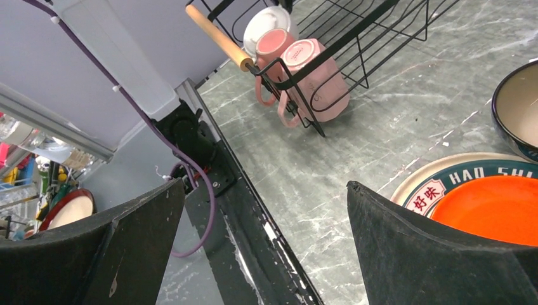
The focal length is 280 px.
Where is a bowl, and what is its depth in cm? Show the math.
Position in the image: (514, 101)
Edge pixels: (514, 70), (514, 152)
Size in the image = 152 - 70 = 82 px
Physical size ≈ 9.2 cm
Depth = focal length * physical size / size in the image = 280 * 9.2 / 82 = 31.4 cm
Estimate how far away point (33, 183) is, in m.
2.617
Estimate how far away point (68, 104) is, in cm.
65.5
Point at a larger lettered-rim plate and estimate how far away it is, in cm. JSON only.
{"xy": [458, 168], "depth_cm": 31.6}
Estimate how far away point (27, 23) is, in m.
0.534
